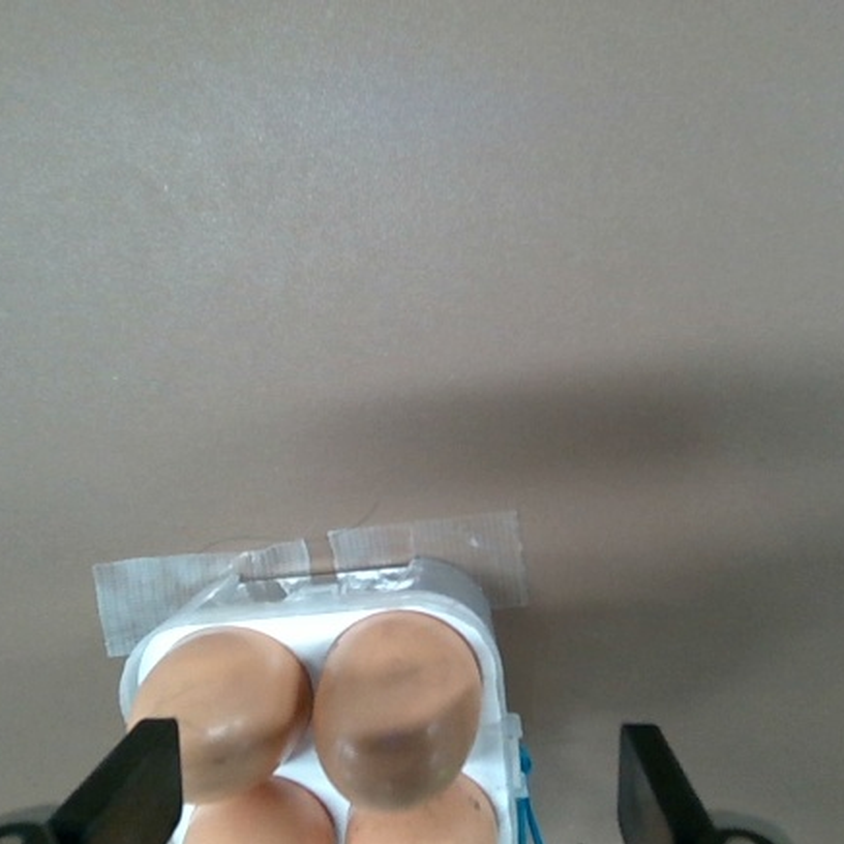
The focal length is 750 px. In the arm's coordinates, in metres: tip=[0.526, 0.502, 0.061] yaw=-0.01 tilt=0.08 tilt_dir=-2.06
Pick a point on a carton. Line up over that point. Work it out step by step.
Carton: at (486, 622)
Going straight down, the gripper lands at: (412, 704)
Offset right in the image: about 0.018 m
Offset up in the image: about 0.003 m
Image right, in the arm's axes = (cos(yaw), sin(yaw)) = (cos(-0.01), sin(-0.01)) = (1.000, -0.010)
Image up, in the arm's axes = (-sin(yaw), cos(yaw)) = (0.010, 1.000)
Move = offset right * image right + offset up * image up = 0.018 * (1.000, -0.010) + 0.003 * (0.010, 1.000) = (0.018, 0.003) m
Goal = tip + move = (0.526, 0.502) + (0.018, 0.003) = (0.544, 0.505) m
Distance to move = sqrt(0.018^2 + 0.003^2) = 0.018 m
Lined up before moving (within 0.02 m)? 0.018 < 0.02, so yes
